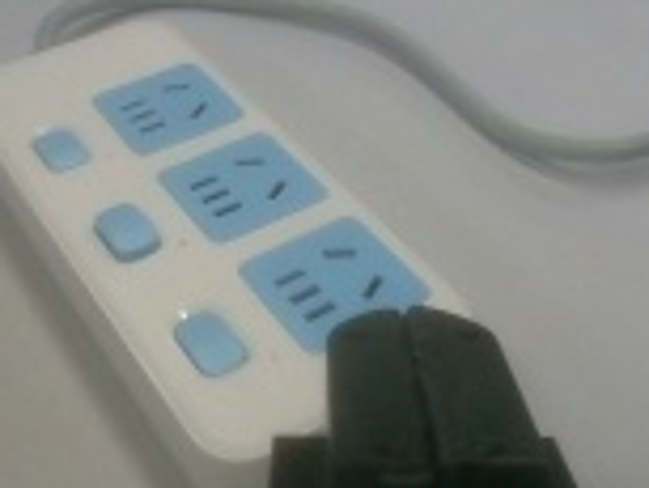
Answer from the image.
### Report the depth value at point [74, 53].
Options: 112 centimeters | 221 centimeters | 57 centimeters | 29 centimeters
29 centimeters

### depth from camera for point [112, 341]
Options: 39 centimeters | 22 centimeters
22 centimeters

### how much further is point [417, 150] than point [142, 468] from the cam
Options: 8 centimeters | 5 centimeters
8 centimeters

